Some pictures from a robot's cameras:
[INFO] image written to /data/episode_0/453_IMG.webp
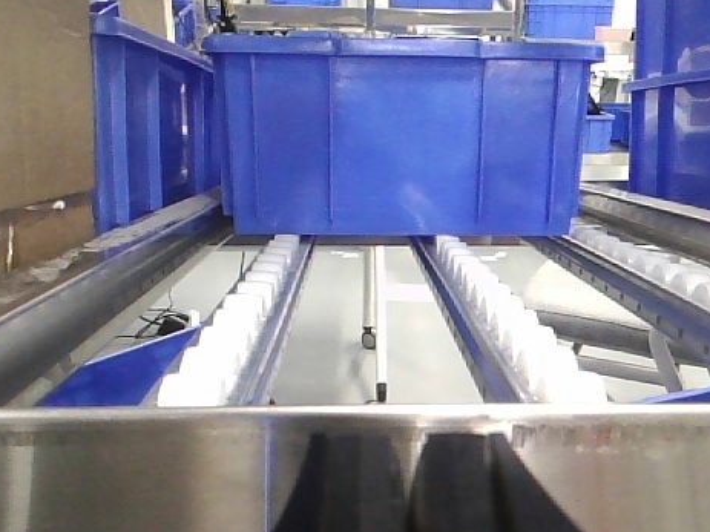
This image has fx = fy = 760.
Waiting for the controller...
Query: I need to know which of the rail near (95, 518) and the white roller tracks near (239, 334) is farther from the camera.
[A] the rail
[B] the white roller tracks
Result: [B]
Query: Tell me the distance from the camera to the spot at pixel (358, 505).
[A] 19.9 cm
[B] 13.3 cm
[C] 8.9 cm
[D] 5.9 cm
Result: [C]
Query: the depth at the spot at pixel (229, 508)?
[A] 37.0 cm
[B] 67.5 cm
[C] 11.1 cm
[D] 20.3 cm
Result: [D]
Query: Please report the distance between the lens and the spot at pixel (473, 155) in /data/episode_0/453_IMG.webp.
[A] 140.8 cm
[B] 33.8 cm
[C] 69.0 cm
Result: [C]
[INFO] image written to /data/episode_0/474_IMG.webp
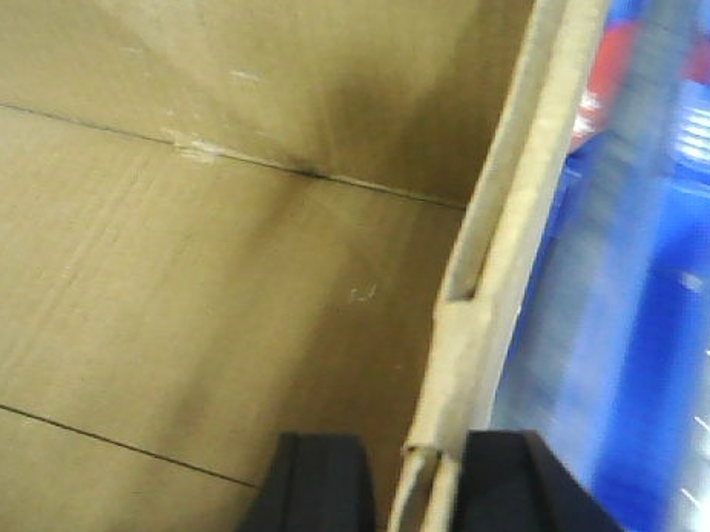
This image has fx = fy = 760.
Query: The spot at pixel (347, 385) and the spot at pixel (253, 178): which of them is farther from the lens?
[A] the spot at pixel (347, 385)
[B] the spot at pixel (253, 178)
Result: [B]
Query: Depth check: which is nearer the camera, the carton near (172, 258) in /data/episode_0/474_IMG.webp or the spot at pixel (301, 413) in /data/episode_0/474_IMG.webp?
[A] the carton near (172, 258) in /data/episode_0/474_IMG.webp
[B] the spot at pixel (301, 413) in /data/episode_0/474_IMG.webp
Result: [B]
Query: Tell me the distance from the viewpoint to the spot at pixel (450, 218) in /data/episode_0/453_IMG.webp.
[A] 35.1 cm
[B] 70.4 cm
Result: [B]
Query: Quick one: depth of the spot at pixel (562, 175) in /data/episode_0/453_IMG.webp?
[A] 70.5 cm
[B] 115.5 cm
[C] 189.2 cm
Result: [A]
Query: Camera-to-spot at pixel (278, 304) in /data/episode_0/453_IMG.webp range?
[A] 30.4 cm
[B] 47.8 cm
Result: [B]
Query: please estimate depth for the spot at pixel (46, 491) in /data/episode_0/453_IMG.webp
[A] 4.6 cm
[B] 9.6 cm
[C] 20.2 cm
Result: [C]
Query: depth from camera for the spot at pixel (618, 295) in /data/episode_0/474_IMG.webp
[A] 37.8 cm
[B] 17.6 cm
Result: [A]
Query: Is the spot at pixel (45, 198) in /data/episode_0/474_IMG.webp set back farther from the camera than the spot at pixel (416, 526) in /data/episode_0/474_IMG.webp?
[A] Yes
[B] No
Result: [A]
